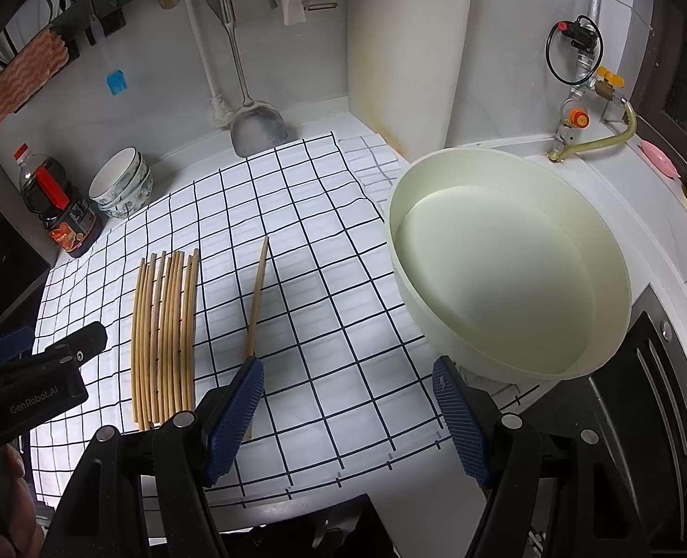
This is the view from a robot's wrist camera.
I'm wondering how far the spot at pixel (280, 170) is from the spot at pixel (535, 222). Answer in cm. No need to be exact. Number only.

37

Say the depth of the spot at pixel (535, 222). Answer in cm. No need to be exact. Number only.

32

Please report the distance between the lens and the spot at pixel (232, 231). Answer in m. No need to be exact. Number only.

0.37

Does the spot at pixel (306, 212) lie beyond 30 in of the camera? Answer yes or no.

no

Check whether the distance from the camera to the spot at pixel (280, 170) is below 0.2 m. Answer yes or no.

no

